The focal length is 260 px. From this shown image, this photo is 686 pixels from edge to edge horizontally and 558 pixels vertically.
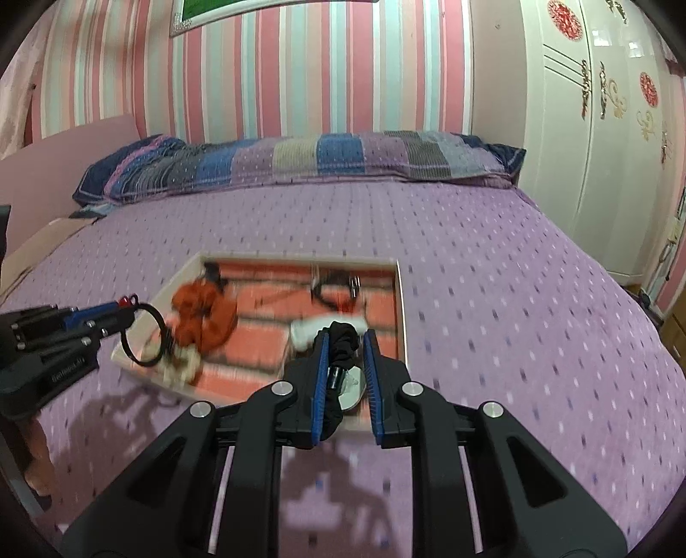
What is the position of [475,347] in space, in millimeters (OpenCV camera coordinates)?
(154, 85, 272)

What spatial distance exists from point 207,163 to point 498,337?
1085 millimetres

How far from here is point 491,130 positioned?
1.013 metres

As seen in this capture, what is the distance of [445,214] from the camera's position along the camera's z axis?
0.612 m

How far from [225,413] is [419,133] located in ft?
4.501

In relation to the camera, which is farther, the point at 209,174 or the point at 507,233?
the point at 209,174

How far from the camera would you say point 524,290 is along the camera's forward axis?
34.9 cm

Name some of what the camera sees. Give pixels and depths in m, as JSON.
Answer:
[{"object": "black scrunchie", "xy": [344, 343], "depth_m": 0.130}]

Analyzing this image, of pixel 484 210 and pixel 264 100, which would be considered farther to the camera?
pixel 264 100

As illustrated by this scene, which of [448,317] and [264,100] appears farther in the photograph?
[264,100]

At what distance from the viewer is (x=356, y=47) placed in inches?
41.96

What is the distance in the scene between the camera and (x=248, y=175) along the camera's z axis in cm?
87.4

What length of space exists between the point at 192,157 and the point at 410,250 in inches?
41.77

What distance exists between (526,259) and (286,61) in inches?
60.02

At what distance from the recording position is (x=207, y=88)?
1199 mm

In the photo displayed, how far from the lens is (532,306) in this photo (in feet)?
1.035

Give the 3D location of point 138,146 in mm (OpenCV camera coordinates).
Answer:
(-1263, -788, 1130)

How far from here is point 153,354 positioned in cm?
23.8
